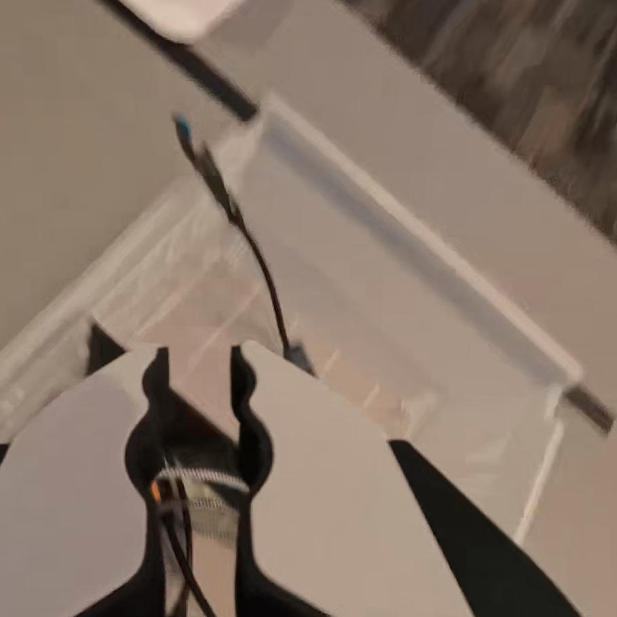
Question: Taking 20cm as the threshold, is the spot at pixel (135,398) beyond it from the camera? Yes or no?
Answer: No.

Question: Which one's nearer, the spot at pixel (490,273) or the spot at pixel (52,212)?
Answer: The spot at pixel (52,212).

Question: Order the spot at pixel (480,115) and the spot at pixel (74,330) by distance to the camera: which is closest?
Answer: The spot at pixel (74,330).

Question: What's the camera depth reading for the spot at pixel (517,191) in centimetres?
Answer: 53.3cm.

